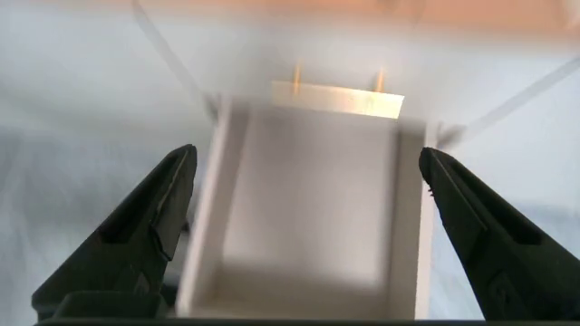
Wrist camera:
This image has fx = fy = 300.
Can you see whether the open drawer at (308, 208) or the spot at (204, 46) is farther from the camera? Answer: the open drawer at (308, 208)
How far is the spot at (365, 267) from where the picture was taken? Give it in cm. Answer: roughly 56.1 cm
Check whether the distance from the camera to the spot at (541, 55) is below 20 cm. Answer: nope
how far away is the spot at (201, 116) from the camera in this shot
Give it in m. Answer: roughly 0.489 m
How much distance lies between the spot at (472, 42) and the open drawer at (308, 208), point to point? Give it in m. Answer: roughly 0.406 m
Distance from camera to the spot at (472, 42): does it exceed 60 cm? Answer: nope
